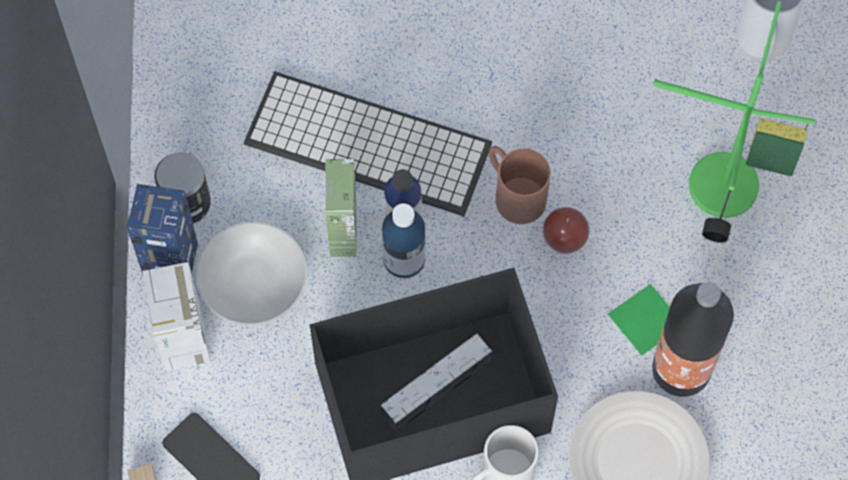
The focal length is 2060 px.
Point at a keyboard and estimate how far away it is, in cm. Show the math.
Location: (368, 139)
Endpoints: (258, 107), (478, 179)
Size in the image = sqrt((478 - 258)**2 + (179 - 107)**2) = 231 px
Actual size ~ 35.9 cm
Depth = focal length * actual size / size in the image = 2060 * 35.9 / 231 = 320.1 cm
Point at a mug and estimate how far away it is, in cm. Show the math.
Location: (521, 184)
Endpoints: (520, 148), (520, 223)
Size in the image = 223 - 148 = 75 px
Actual size ~ 11.7 cm
Depth = focal length * actual size / size in the image = 2060 * 11.7 / 75 = 321.4 cm
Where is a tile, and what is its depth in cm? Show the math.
Location: (641, 318)
Endpoints: (625, 334), (665, 302)
Size in the image = sqrt((665 - 625)**2 + (334 - 302)**2) = 51 px
Actual size ~ 8.0 cm
Depth = focal length * actual size / size in the image = 2060 * 8.0 / 51 = 323.1 cm
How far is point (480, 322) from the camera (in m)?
3.040
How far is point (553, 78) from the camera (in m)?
3.198
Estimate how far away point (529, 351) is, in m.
2.933
